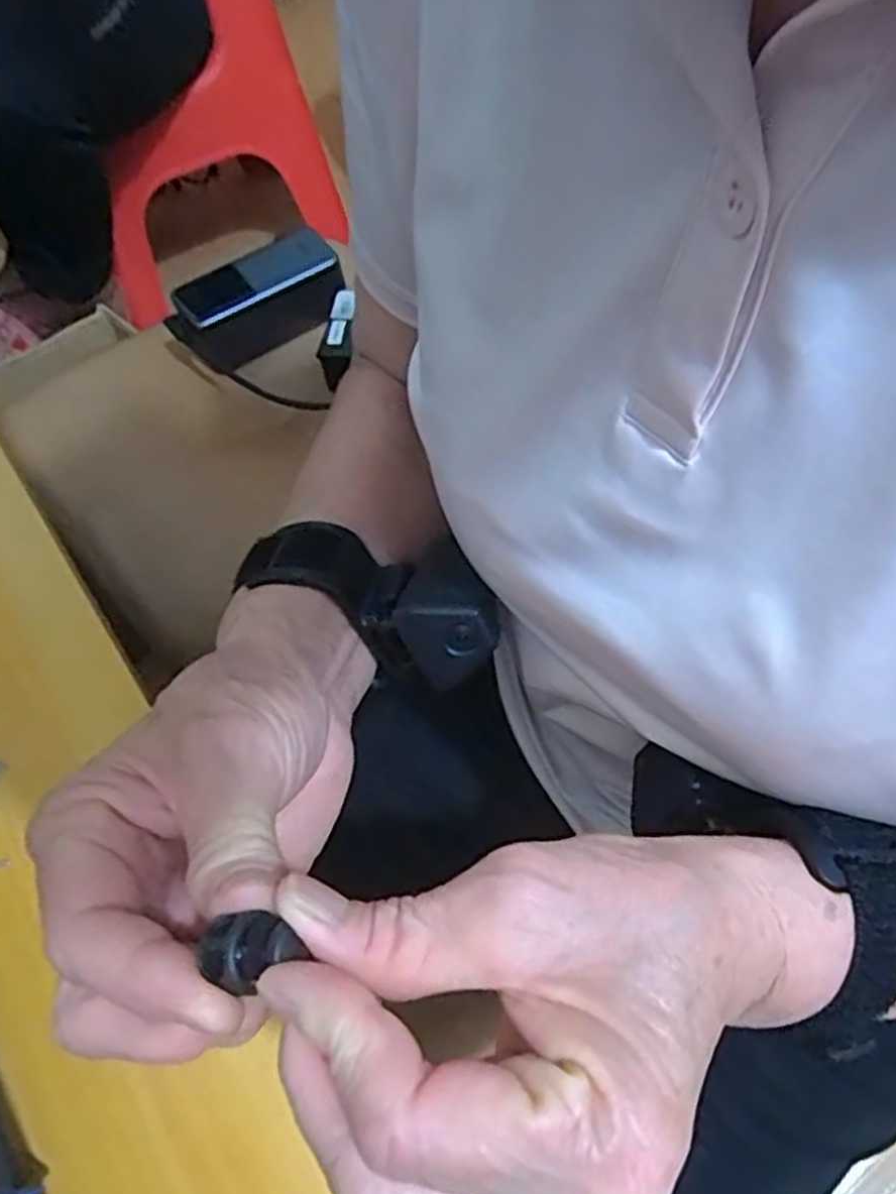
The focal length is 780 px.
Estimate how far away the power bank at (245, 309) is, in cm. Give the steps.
Opposite edges: (176, 337), (338, 256)
True size ≈ 14.7 cm
Size in the image = √((338 - 176)² + (337 - 256)²) = 181 px
Depth = focal length × true size / size in the image = 780 × 14.7 / 181 = 63.3 cm
